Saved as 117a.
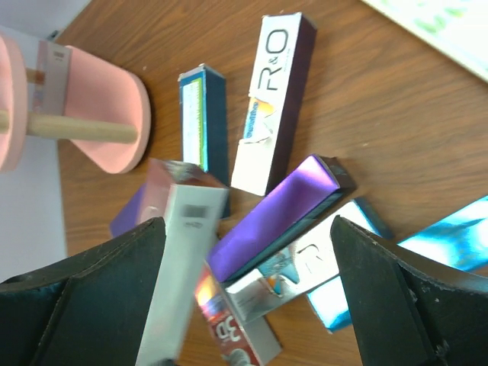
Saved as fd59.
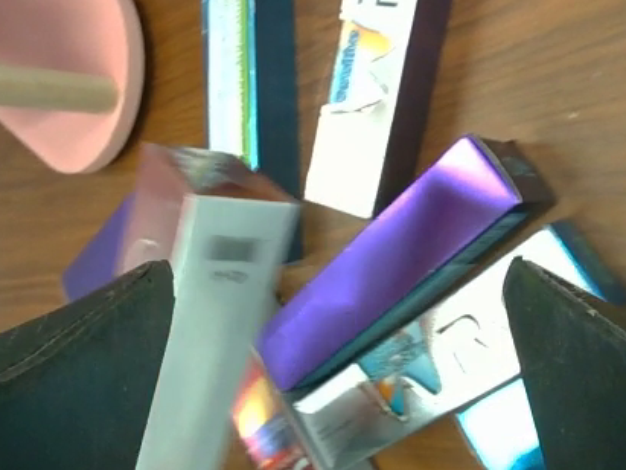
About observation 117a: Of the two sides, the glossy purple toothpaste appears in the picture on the right.
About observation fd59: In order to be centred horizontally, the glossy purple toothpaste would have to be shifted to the left.
